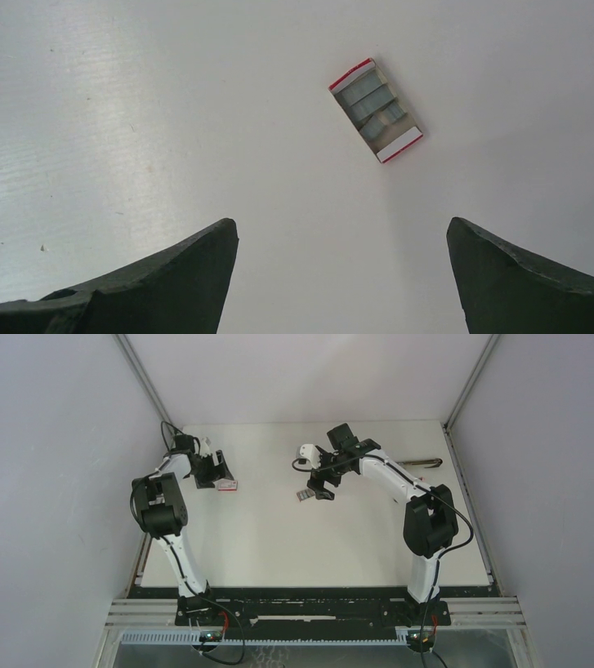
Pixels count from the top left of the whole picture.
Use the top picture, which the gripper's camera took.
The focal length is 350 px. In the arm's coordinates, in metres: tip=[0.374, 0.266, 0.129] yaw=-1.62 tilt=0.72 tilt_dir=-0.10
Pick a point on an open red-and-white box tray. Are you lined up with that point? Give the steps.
Open red-and-white box tray: pixel (375, 110)
Going straight down, the gripper lands at: (334, 181)
Gap right in the image ≈ 0.030 m
Gap up in the image ≈ 0.054 m
Image right, in the arm's axes = (cos(yaw), sin(yaw)) = (cos(-1.62), sin(-1.62)) = (-0.049, -0.999)
Image up, in the arm's axes = (-sin(yaw), cos(yaw)) = (0.999, -0.049)
Move = gap right * image right + gap up * image up = 0.030 * (-0.049, -0.999) + 0.054 * (0.999, -0.049) = (0.052, -0.033) m
Goal = tip + move = (0.374, 0.266) + (0.052, -0.033) = (0.426, 0.233) m
Length of the move = sqrt(0.052^2 + (-0.033)^2) = 0.062 m
Lined up (within 0.02 m)? 0.062 >= 0.02, so no
